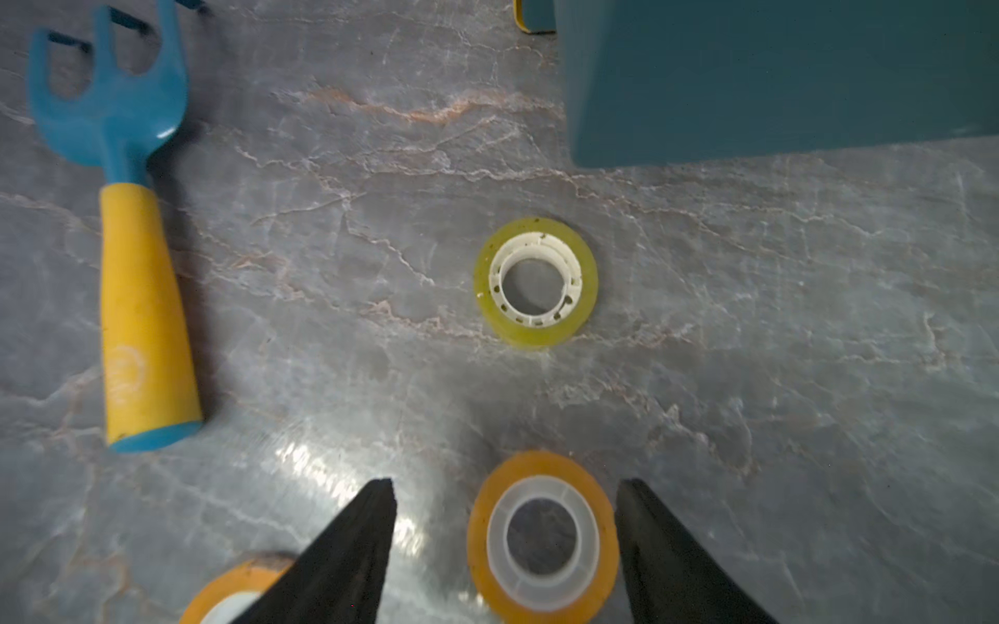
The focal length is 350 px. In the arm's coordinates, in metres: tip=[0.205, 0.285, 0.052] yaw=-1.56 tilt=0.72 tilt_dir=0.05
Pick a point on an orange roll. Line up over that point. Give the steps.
Orange roll: at (542, 534)
Where the gripper would land: (506, 477)
Offset right in the picture: about 0.013 m
Offset up in the picture: about -0.019 m
Picture right, in the arm's axes = (cos(yaw), sin(yaw)) = (cos(-1.56), sin(-1.56)) = (0.011, -1.000)
Picture up, in the arm's axes = (-sin(yaw), cos(yaw)) = (1.000, 0.011)
Move = offset right * picture right + offset up * picture up = 0.013 * (0.011, -1.000) + (-0.019) * (1.000, 0.011) = (-0.019, -0.013) m
Goal = tip + move = (0.205, 0.285) + (-0.019, -0.013) = (0.186, 0.272) m
Length of the move = sqrt((-0.019)^2 + (-0.013)^2) = 0.023 m
Lined up already (within 0.02 m)? 0.023 >= 0.02, so no
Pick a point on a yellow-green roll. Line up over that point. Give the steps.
Yellow-green roll: at (534, 284)
Where the gripper would land: (506, 477)
Offset right in the picture: about 0.011 m
Offset up in the picture: about 0.070 m
Picture right, in the arm's axes = (cos(yaw), sin(yaw)) = (cos(-1.56), sin(-1.56)) = (0.011, -1.000)
Picture up, in the arm's axes = (-sin(yaw), cos(yaw)) = (1.000, 0.011)
Move = offset right * picture right + offset up * picture up = 0.011 * (0.011, -1.000) + 0.070 * (1.000, 0.011) = (0.070, -0.010) m
Goal = tip + move = (0.205, 0.285) + (0.070, -0.010) = (0.275, 0.275) m
Length of the move = sqrt(0.070^2 + (-0.010)^2) = 0.071 m
Lined up already (within 0.02 m)? 0.071 >= 0.02, so no
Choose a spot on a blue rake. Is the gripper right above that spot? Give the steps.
Blue rake: at (144, 302)
Where the gripper would land: (506, 477)
Offset right in the picture: about -0.141 m
Offset up in the picture: about 0.059 m
Picture right, in the arm's axes = (cos(yaw), sin(yaw)) = (cos(-1.56), sin(-1.56)) = (0.011, -1.000)
Picture up, in the arm's axes = (-sin(yaw), cos(yaw)) = (1.000, 0.011)
Move = offset right * picture right + offset up * picture up = -0.141 * (0.011, -1.000) + 0.059 * (1.000, 0.011) = (0.057, 0.142) m
Goal = tip + move = (0.205, 0.285) + (0.057, 0.142) = (0.262, 0.427) m
Length of the move = sqrt(0.057^2 + 0.142^2) = 0.153 m
Lined up (within 0.02 m)? 0.153 >= 0.02, so no
